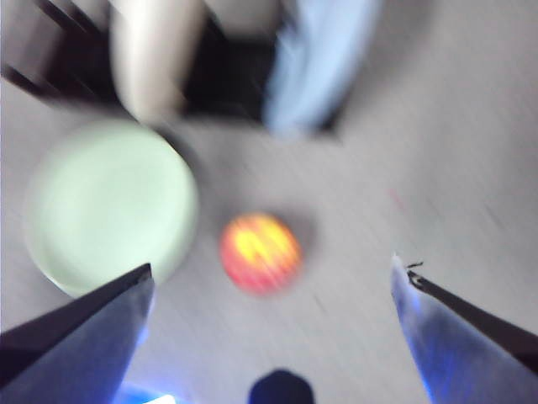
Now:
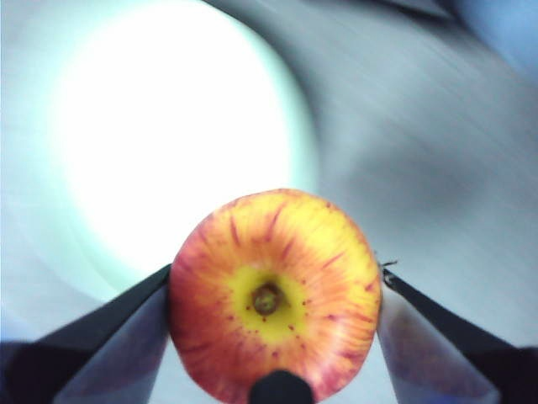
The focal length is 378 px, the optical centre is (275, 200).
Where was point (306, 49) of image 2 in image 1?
[186, 139]
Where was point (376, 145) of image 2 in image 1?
[230, 180]
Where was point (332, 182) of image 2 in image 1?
[212, 204]
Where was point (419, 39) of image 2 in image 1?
[240, 126]
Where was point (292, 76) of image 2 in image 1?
[182, 154]
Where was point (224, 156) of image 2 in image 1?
[150, 203]
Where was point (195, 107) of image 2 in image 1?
[129, 180]
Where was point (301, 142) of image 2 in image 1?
[192, 187]
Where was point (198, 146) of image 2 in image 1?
[134, 202]
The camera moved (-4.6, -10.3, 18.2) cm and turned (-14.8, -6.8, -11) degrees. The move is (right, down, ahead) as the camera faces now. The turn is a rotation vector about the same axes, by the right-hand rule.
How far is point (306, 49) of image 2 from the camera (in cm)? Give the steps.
Same point in image 1: (186, 139)
Lens distortion: small
Corrected for the turn = (186, 139) rotated by (14.8, 6.8, 11) degrees = (251, 22)
Disparity in x = 251 - 306 = -55 px
Pixels from centre = 251 - 275 = -24 px
Depth = (focal length · move right - pixels from centre · move ahead) / disparity = (378 · (-4.6) - (-24) · 18.2) / (-55) = (-1738.8 - (-436.8)) / (-55) = -1302 / (-55) = 23.7 cm
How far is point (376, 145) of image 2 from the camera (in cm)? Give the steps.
Same point in image 1: (230, 180)
Lens distortion: small
Corrected for the turn = (230, 180) rotated by (14.8, 6.8, 11) degrees = (288, 75)
Disparity in x = 288 - 376 = -88 px
Pixels from centre = 288 - 275 = 13 px
Depth = (focal length · move right - pixels from centre · move ahead) / disparity = (378 · (-4.6) - 13 · 18.2) / (-88) = (-1738.8 - 236.6) / (-88) = -1975.4 / (-88) = 22.4 cm
